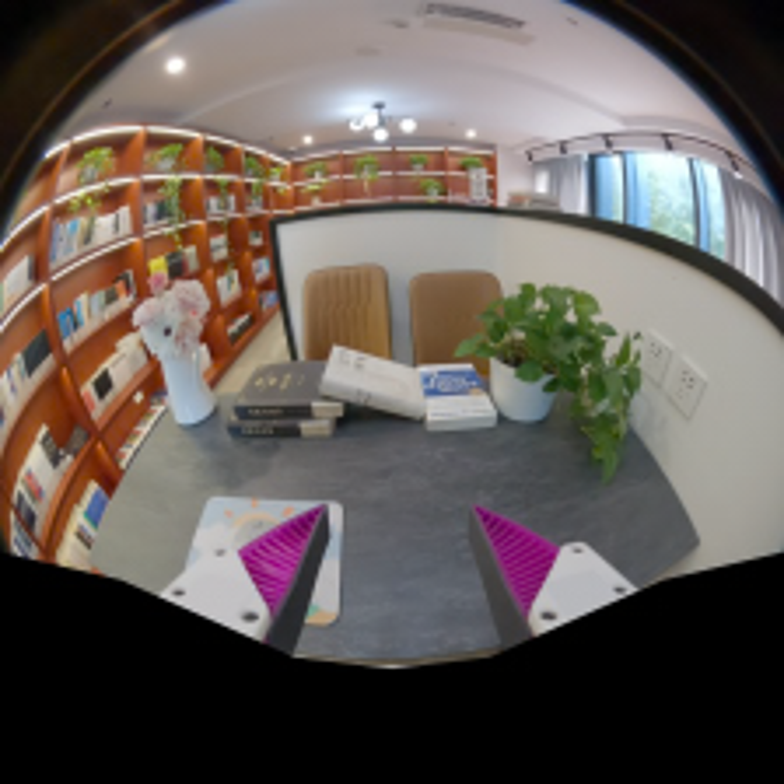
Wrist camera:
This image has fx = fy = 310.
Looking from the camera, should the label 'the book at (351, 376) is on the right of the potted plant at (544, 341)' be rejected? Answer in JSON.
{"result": "yes"}
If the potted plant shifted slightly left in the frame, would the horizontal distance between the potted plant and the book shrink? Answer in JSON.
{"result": "yes"}
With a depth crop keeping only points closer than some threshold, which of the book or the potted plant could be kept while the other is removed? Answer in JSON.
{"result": "the potted plant"}
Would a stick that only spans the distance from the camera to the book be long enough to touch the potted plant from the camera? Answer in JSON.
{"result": "yes"}
